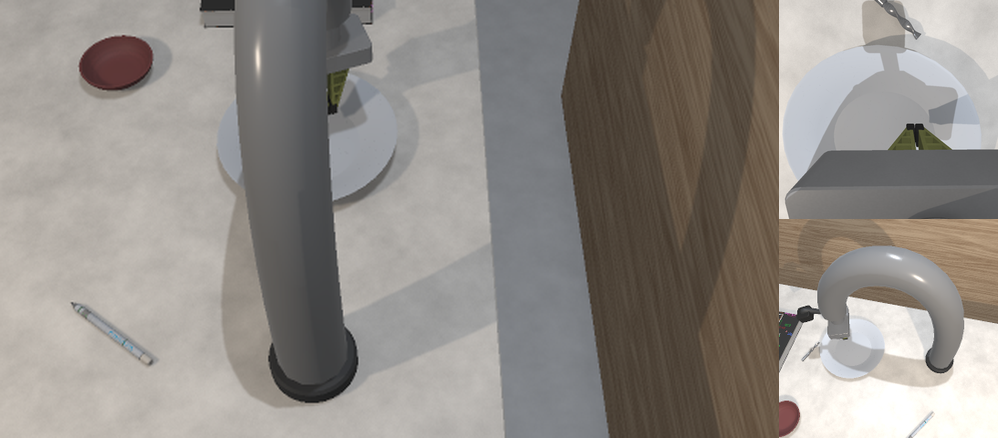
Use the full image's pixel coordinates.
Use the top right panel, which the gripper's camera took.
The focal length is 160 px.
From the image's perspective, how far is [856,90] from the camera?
0.183 meters

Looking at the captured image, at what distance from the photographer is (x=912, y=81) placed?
16.9 centimetres

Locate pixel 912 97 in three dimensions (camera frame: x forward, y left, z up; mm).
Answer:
(180, -28, 13)

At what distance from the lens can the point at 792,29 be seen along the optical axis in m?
0.181

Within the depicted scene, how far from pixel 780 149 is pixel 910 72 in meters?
0.190

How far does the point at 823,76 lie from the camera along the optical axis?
17.0cm

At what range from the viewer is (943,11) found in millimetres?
158

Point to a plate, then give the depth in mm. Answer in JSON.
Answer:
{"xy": [874, 105], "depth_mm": 188}

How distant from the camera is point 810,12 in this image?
0.174 meters

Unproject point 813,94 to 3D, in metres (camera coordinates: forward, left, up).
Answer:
(0.178, 0.076, 0.016)

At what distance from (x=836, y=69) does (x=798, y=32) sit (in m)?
0.061

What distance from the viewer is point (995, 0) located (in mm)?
149

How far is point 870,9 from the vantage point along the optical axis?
0.166m
